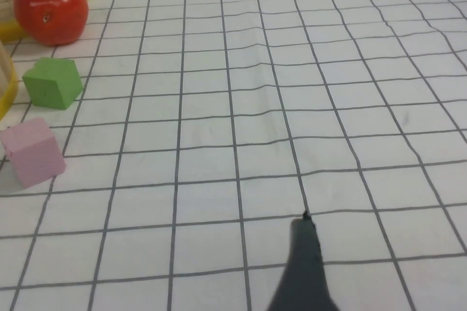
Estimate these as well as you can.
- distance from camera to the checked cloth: 0.440 metres
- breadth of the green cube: 0.049 metres
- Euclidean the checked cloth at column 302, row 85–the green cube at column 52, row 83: 0.238 metres
